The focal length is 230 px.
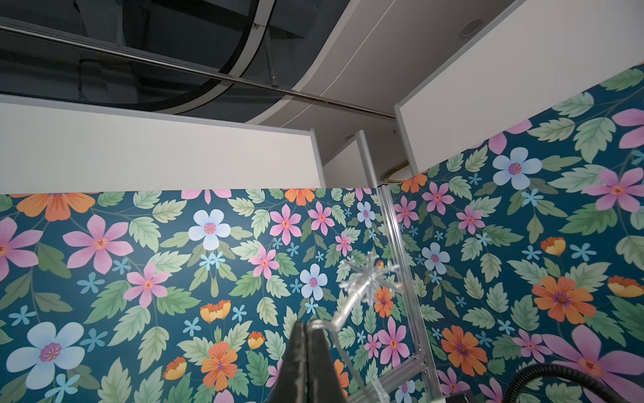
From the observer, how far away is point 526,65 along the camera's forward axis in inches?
20.73

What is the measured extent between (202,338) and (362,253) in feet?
1.575

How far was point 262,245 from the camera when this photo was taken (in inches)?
22.52

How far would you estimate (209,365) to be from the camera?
46.3cm

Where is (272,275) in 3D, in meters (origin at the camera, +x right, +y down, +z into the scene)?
(-0.098, 0.170, 0.566)

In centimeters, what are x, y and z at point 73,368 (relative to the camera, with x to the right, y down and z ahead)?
(-39.6, 25.8, 37.4)

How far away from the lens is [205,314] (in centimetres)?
48.1

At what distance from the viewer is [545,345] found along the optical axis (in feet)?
1.607

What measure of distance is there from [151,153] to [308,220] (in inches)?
18.01

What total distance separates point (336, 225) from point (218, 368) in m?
0.437

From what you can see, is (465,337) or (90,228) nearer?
(90,228)

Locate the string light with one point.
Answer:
(368, 279)

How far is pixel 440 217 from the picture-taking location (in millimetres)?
666

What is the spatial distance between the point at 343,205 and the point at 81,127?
713 mm

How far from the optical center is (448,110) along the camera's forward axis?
68.2 cm

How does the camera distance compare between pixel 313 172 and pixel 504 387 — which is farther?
pixel 313 172

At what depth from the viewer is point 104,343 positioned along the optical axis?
0.398 meters

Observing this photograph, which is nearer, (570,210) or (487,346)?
(570,210)
